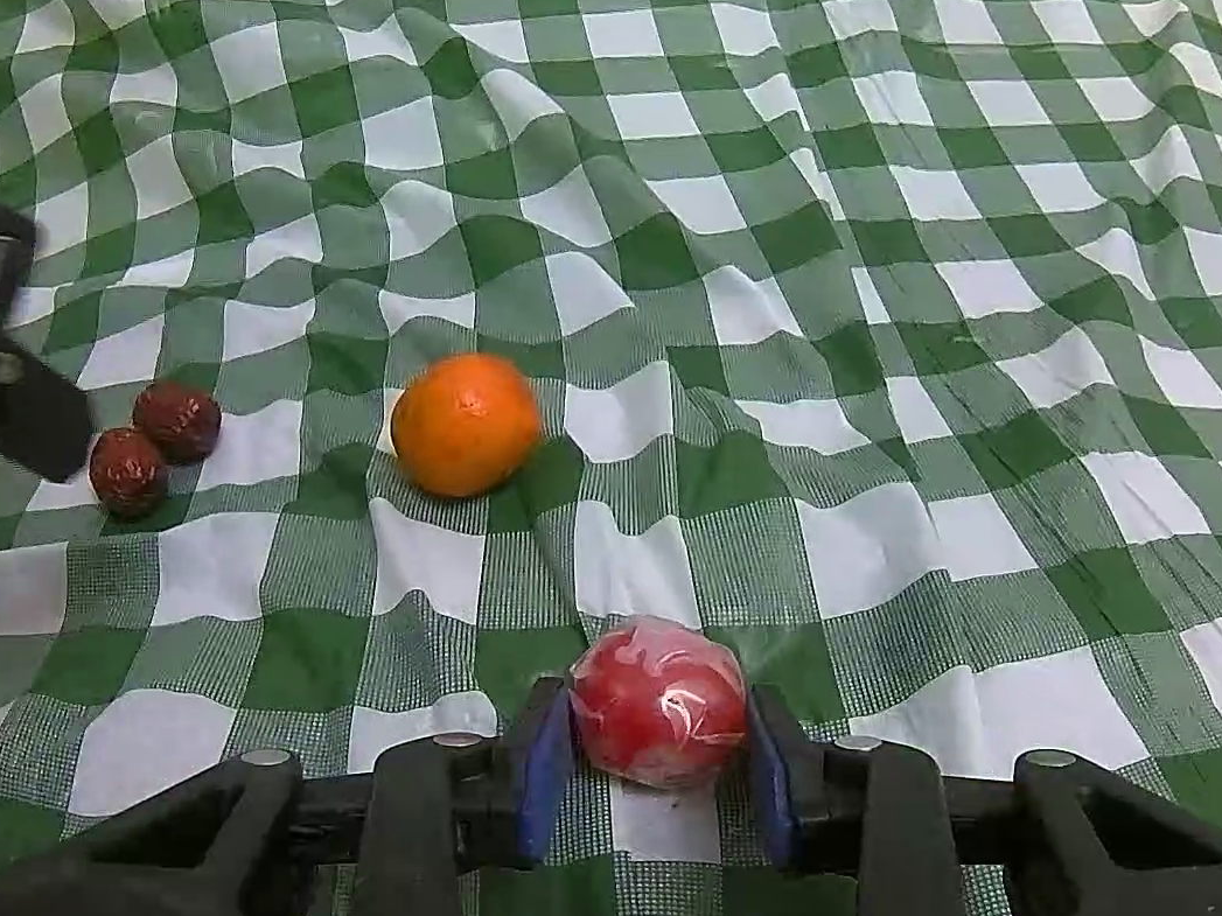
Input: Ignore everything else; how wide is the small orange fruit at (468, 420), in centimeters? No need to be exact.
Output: 4 centimeters
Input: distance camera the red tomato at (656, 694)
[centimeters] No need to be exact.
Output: 13 centimeters
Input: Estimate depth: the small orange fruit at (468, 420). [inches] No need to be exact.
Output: 8 inches
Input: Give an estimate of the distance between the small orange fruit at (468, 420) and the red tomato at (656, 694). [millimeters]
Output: 95 millimeters
